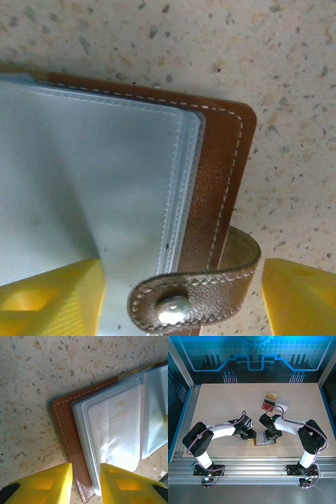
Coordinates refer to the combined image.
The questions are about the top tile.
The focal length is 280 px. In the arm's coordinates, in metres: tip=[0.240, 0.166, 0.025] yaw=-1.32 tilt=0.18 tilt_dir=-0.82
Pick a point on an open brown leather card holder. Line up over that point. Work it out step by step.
Open brown leather card holder: at (223, 168)
Spot straight below the gripper: (182, 272)
Error right in the image: about 0.014 m
Error up in the image: about 0.037 m
Image right, in the arm's axes = (cos(yaw), sin(yaw)) = (cos(-1.32), sin(-1.32)) = (0.248, -0.969)
Image up, in the arm's axes = (-sin(yaw), cos(yaw)) = (0.969, 0.248)
Move = error right * image right + error up * image up = 0.014 * (0.248, -0.969) + 0.037 * (0.969, 0.248) = (0.039, -0.004) m
Target = tip + move = (0.240, 0.166) + (0.039, -0.004) = (0.279, 0.162) m
Length of the move = sqrt(0.039^2 + (-0.004)^2) = 0.039 m
Lined up to begin with (within 0.02 m)? 0.039 >= 0.02, so no
